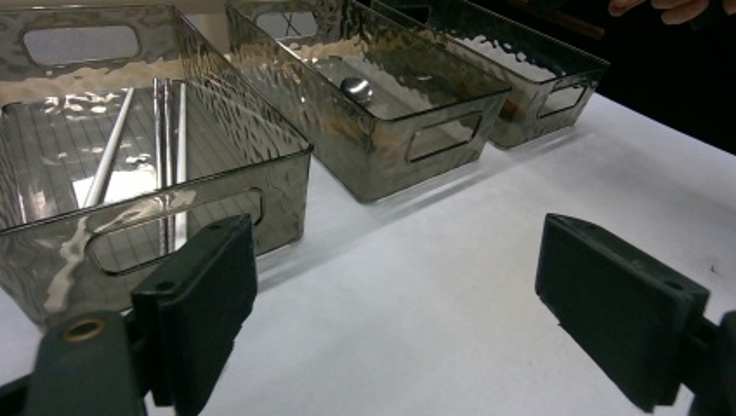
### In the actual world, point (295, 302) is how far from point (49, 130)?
10.2in

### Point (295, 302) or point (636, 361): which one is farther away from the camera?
Point (295, 302)

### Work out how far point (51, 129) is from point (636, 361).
15.8in

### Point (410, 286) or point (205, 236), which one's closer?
Point (205, 236)

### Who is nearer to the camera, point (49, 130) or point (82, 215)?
Point (82, 215)

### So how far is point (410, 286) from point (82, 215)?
7.1in

